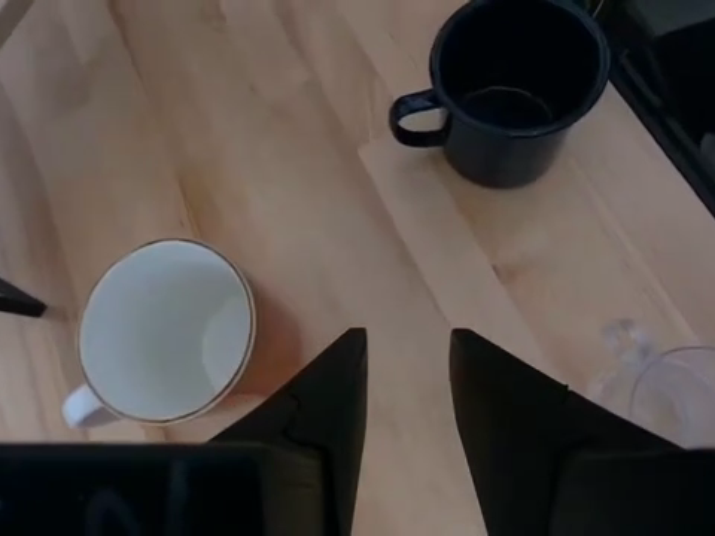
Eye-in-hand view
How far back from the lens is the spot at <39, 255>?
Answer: 0.401 metres
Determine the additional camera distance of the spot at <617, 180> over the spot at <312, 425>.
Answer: 0.277 metres
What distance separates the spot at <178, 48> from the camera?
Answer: 0.434 metres
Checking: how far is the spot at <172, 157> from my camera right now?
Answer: 0.406 metres
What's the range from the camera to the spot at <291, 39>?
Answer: 0.418 metres
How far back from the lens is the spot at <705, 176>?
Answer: 0.329 metres
